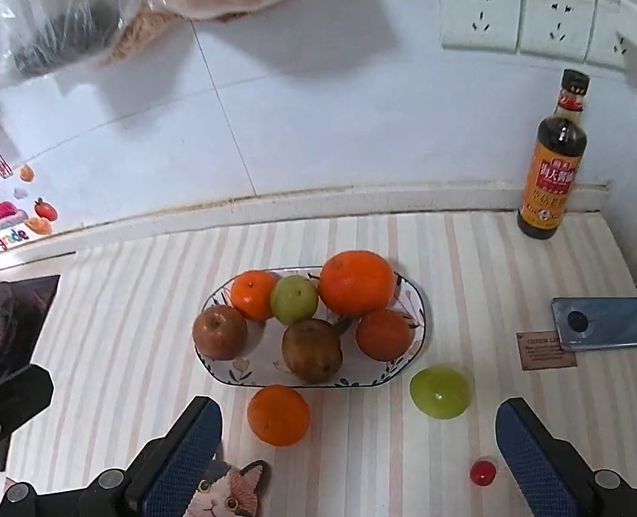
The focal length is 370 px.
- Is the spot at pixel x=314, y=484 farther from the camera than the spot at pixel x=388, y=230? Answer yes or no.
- No.
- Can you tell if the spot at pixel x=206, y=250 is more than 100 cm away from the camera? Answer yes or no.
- No.
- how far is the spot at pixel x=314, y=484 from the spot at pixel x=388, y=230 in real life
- 35.1 cm.
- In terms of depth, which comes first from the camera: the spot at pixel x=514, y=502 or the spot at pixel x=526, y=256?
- The spot at pixel x=514, y=502.
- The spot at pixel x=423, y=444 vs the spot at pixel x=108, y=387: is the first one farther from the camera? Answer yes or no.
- No.
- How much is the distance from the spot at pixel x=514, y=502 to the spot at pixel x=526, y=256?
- 32.3 cm.
